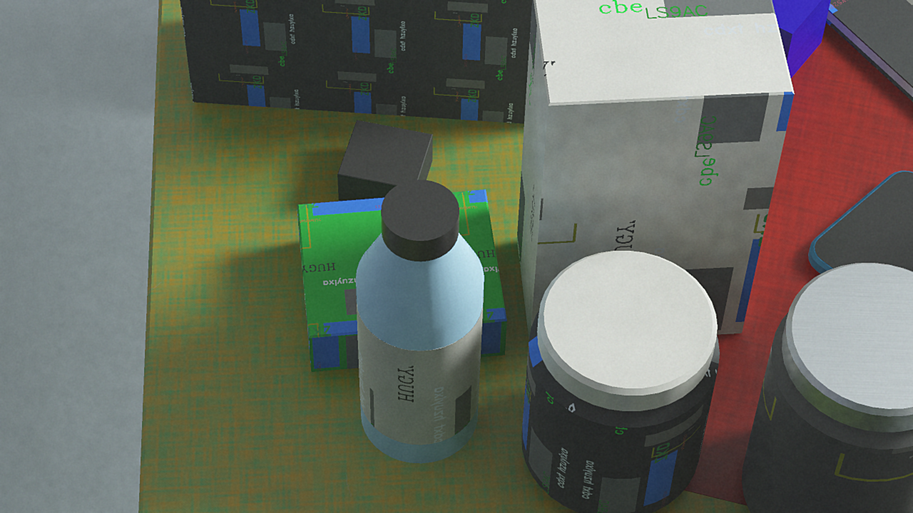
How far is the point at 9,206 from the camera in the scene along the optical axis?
70.76 inches

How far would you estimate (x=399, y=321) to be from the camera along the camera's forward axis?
80.4 centimetres

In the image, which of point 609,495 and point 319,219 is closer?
point 609,495

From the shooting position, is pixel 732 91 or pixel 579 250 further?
pixel 579 250

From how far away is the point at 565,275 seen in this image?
82.4cm

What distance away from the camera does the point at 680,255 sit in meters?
0.88

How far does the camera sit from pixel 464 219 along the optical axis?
929mm

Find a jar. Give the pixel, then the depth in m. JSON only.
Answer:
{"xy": [619, 383], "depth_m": 0.792}

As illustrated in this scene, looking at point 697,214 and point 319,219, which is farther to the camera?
point 319,219

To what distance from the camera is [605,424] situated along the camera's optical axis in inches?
31.66

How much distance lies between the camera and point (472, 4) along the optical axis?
0.94 m

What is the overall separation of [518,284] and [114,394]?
0.81 m

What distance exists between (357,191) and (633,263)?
18.0cm

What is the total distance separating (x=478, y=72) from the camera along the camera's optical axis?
3.194ft

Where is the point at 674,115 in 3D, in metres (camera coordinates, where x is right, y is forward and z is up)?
(0.085, 0.803, 0.055)

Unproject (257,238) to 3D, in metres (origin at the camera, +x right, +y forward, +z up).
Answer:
(-0.092, 0.956, 0.008)

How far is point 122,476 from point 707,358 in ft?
3.01

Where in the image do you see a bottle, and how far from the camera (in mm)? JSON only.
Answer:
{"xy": [419, 327], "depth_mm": 804}

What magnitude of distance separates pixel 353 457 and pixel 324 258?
0.09m
